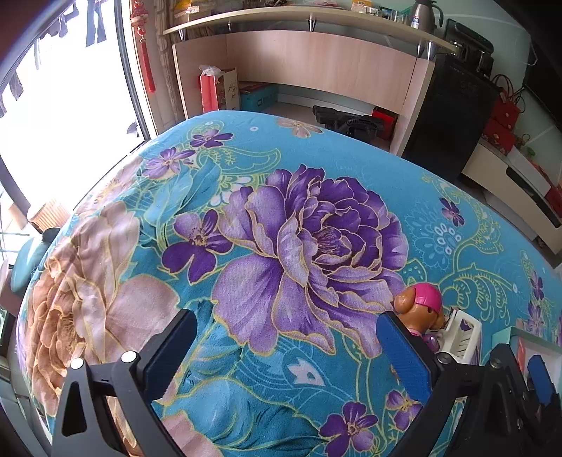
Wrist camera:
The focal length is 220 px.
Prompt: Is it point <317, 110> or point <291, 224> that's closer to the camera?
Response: point <291, 224>

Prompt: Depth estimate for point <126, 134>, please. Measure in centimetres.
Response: ~119.3cm

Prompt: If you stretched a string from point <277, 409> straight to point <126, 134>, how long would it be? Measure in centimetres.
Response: ~194.0cm

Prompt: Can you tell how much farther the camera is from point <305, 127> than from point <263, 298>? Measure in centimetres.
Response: ~14.8cm

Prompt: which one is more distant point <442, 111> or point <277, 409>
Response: point <442, 111>

